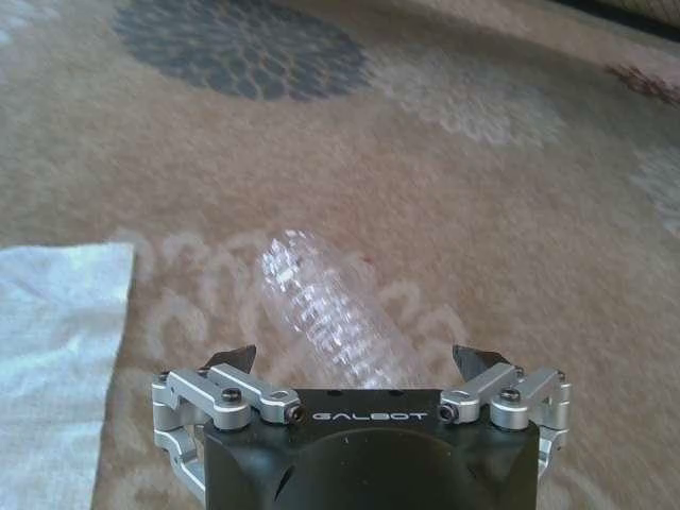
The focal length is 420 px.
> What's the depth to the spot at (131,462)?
8.7in
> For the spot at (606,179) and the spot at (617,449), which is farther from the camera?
the spot at (606,179)
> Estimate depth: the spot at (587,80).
33.6in
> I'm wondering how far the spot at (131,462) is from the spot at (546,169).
22.0in
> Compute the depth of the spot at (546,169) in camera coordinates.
21.6in
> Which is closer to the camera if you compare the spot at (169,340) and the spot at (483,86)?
the spot at (169,340)
